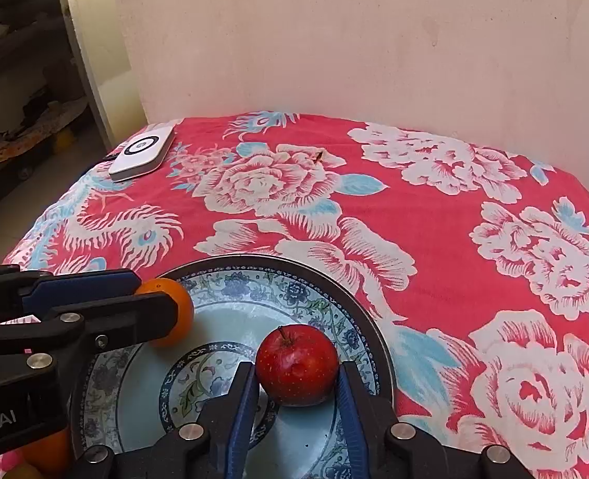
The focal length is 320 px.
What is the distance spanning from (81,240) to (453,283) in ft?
0.928

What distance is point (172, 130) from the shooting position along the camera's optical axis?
347mm

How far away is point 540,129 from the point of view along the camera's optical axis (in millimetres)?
251

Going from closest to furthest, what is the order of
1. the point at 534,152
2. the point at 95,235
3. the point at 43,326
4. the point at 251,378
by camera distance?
1. the point at 43,326
2. the point at 251,378
3. the point at 95,235
4. the point at 534,152

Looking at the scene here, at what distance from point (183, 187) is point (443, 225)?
21.0 cm

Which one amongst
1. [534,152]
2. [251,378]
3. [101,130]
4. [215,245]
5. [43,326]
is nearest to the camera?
[43,326]

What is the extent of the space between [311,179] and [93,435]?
22.4 centimetres

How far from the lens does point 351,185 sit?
9.52 inches

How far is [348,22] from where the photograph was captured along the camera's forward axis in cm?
26.4

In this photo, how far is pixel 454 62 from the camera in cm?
25.3

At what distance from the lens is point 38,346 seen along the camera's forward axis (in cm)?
6.3

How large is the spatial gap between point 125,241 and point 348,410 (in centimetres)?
20.0

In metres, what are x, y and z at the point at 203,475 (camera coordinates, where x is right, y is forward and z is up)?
(-0.022, 0.059, -0.055)

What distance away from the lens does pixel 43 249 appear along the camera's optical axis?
23.4cm

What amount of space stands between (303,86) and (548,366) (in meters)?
0.333

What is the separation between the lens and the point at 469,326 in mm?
141

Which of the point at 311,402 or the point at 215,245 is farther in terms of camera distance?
the point at 215,245

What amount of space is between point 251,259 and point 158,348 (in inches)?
2.66

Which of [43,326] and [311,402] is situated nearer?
[43,326]

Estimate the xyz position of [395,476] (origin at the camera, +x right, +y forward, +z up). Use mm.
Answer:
(24, 57, -55)

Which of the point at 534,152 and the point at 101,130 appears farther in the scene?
the point at 101,130

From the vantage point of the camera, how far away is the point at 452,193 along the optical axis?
0.751 ft

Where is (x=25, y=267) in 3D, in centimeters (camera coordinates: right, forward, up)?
(-24.9, 22.0, -1.4)
